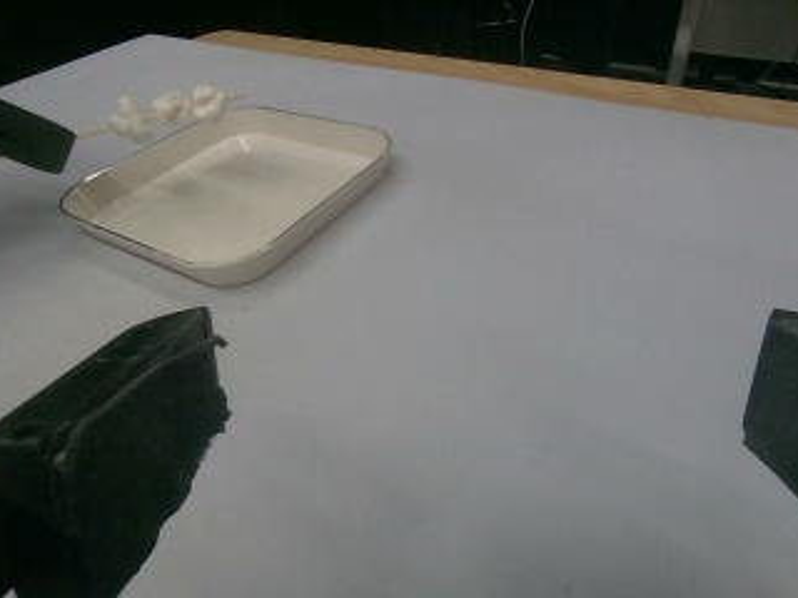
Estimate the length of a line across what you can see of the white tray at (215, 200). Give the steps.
Actual size ≈ 15.5 cm
Edge pixels: (128, 248), (367, 129)
Size in the image = √((367 − 128)² + (248 − 129)²) = 267 px
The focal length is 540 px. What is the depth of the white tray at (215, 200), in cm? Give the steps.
Depth = focal length × actual size ÷ size in the image = 540 × 15.5 ÷ 267 = 31.3 cm
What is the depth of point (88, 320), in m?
0.250
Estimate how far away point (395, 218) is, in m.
0.295
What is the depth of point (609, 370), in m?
0.206
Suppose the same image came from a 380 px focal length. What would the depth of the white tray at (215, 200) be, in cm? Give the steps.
Depth = focal length × actual size ÷ size in the image = 380 × 15.5 ÷ 267 = 22.1 cm
